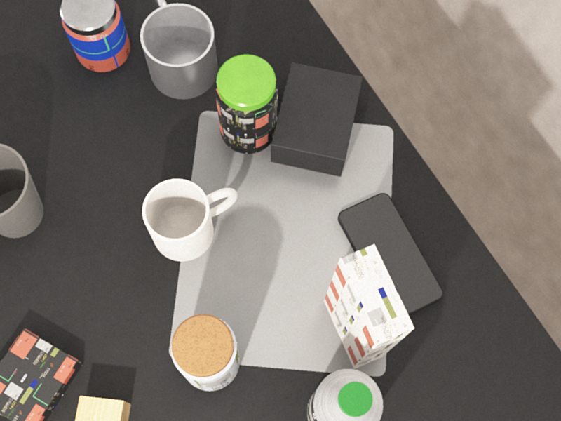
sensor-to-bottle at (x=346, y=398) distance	640 mm
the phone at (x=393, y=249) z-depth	864 mm
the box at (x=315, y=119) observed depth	868 mm
